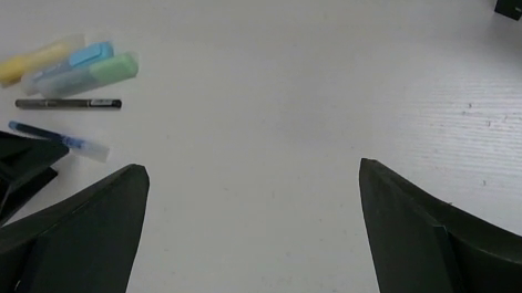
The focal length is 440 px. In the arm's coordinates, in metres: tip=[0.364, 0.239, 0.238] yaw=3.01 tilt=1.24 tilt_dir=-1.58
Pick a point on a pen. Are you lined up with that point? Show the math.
Pen: pixel (87, 148)
Going straight down, the gripper lands at: (357, 228)
Offset right in the image: about -0.265 m
Offset up in the image: about 0.089 m
Image right, in the arm's axes = (cos(yaw), sin(yaw)) = (cos(3.01), sin(3.01)) = (-0.991, 0.131)
Image up, in the arm's axes = (-sin(yaw), cos(yaw)) = (-0.131, -0.991)
Move = offset right * image right + offset up * image up = -0.265 * (-0.991, 0.131) + 0.089 * (-0.131, -0.991) = (0.251, -0.123) m
Target = tip + move = (0.364, 0.239) + (0.251, -0.123) = (0.615, 0.116) m
Length of the move = sqrt(0.251^2 + (-0.123)^2) = 0.280 m
Lined up (within 0.02 m)? 0.280 >= 0.02, so no
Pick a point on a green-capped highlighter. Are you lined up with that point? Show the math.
Green-capped highlighter: pixel (109, 71)
Going straight down, the gripper lands at: (357, 228)
Offset right in the image: about -0.231 m
Offset up in the image: about 0.162 m
Image right, in the arm's axes = (cos(yaw), sin(yaw)) = (cos(3.01), sin(3.01)) = (-0.991, 0.131)
Image up, in the arm's axes = (-sin(yaw), cos(yaw)) = (-0.131, -0.991)
Move = offset right * image right + offset up * image up = -0.231 * (-0.991, 0.131) + 0.162 * (-0.131, -0.991) = (0.208, -0.191) m
Target = tip + move = (0.364, 0.239) + (0.208, -0.191) = (0.572, 0.048) m
Length of the move = sqrt(0.208^2 + (-0.191)^2) = 0.282 m
Lined up (within 0.02 m)? 0.282 >= 0.02, so no
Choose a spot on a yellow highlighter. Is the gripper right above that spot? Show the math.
Yellow highlighter: pixel (8, 71)
Going straight down, the gripper lands at: (357, 228)
Offset right in the image: about -0.369 m
Offset up in the image: about 0.183 m
Image right, in the arm's axes = (cos(yaw), sin(yaw)) = (cos(3.01), sin(3.01)) = (-0.991, 0.131)
Image up, in the arm's axes = (-sin(yaw), cos(yaw)) = (-0.131, -0.991)
Move = offset right * image right + offset up * image up = -0.369 * (-0.991, 0.131) + 0.183 * (-0.131, -0.991) = (0.342, -0.230) m
Target = tip + move = (0.364, 0.239) + (0.342, -0.230) = (0.706, 0.009) m
Length of the move = sqrt(0.342^2 + (-0.230)^2) = 0.412 m
Lined up (within 0.02 m)? 0.412 >= 0.02, so no
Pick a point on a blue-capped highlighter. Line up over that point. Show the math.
Blue-capped highlighter: pixel (94, 52)
Going straight down, the gripper lands at: (357, 228)
Offset right in the image: about -0.250 m
Offset up in the image: about 0.185 m
Image right, in the arm's axes = (cos(yaw), sin(yaw)) = (cos(3.01), sin(3.01)) = (-0.991, 0.131)
Image up, in the arm's axes = (-sin(yaw), cos(yaw)) = (-0.131, -0.991)
Move = offset right * image right + offset up * image up = -0.250 * (-0.991, 0.131) + 0.185 * (-0.131, -0.991) = (0.224, -0.216) m
Target = tip + move = (0.364, 0.239) + (0.224, -0.216) = (0.588, 0.023) m
Length of the move = sqrt(0.224^2 + (-0.216)^2) = 0.311 m
Lined up before moving (within 0.02 m)? 0.311 >= 0.02, so no
